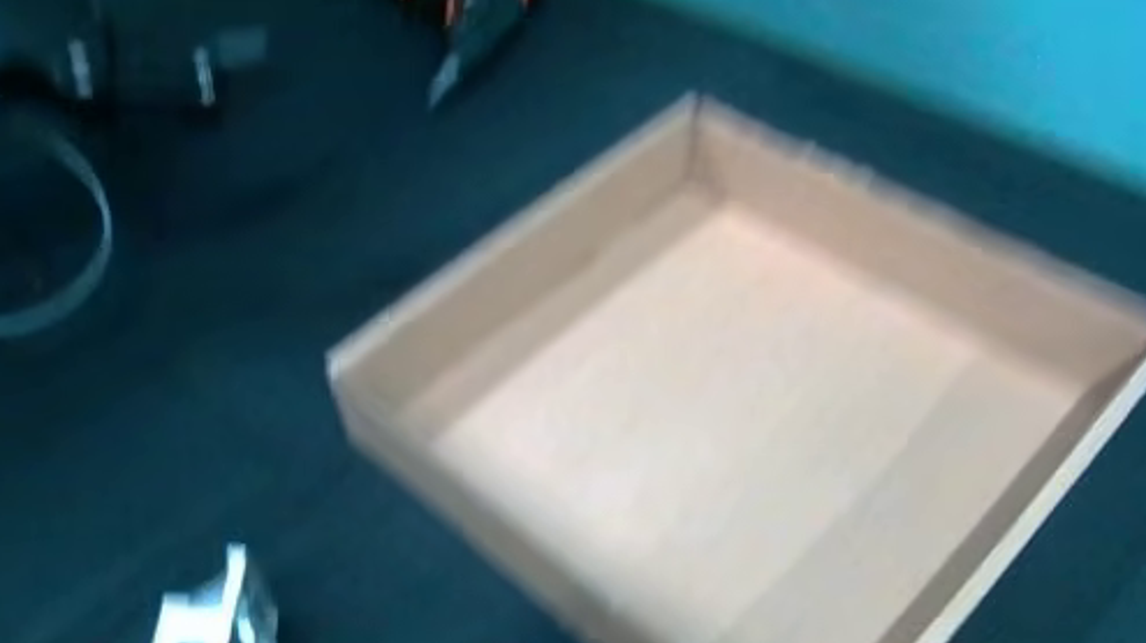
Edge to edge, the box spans 8 inches.
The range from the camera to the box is 13 inches.
